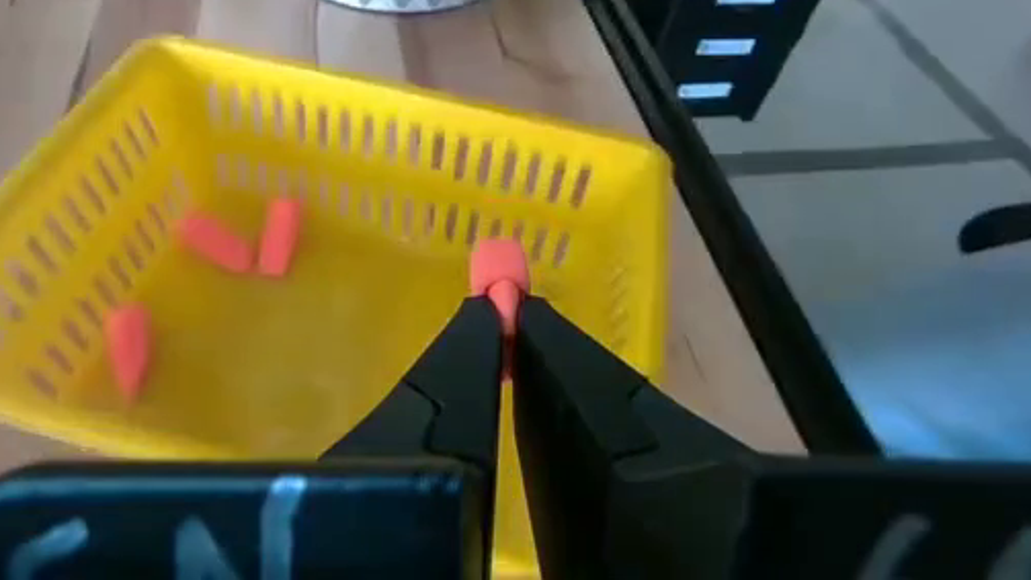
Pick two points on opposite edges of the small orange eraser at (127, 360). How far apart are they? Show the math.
Actual size ≈ 2.7 cm
Edge pixels: (127, 304), (127, 398)
Size in pixels = 398 − 304 = 94 px
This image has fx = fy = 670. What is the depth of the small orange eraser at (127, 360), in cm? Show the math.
Depth = focal length × actual size / size in pixels = 670 × 2.7 / 94 = 19.2 cm
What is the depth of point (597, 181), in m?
0.186
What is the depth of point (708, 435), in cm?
6.3
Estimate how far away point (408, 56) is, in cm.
28.8
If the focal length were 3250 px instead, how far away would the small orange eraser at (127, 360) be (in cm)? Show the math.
Depth = focal length × actual size / size in pixels = 3250 × 2.7 / 94 = 93.4 cm
